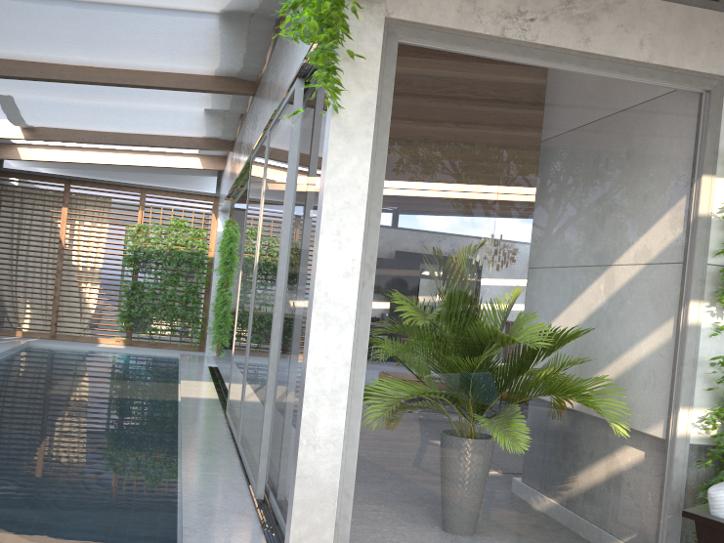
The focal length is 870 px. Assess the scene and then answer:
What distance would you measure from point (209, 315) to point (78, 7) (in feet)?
31.0

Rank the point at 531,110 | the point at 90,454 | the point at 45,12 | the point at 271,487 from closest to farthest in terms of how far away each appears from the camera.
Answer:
1. the point at 531,110
2. the point at 271,487
3. the point at 90,454
4. the point at 45,12

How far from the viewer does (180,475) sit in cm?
632

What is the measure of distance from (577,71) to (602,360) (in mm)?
1459

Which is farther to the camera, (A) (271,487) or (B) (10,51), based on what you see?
(B) (10,51)

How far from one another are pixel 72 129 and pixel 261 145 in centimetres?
614

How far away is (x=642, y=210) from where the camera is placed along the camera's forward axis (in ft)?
14.5

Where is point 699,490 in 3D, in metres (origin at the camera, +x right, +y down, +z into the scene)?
(1.71, 1.11, 4.31)

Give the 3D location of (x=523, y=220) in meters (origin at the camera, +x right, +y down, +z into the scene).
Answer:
(0.80, -0.25, 4.28)

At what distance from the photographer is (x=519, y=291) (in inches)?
168

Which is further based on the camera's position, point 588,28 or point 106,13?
point 106,13

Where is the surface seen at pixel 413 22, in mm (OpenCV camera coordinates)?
(246, -1174, 4134)

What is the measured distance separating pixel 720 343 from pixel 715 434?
48cm

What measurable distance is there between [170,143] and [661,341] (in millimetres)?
10278

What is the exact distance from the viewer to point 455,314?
420 cm

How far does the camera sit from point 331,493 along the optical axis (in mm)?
4011

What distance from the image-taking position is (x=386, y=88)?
410 cm

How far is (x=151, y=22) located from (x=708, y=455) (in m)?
5.79

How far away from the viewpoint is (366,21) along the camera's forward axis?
160 inches

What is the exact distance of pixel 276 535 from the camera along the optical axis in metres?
4.75

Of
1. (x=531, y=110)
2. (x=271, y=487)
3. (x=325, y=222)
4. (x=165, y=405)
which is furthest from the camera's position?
(x=165, y=405)

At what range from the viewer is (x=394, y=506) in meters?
4.13
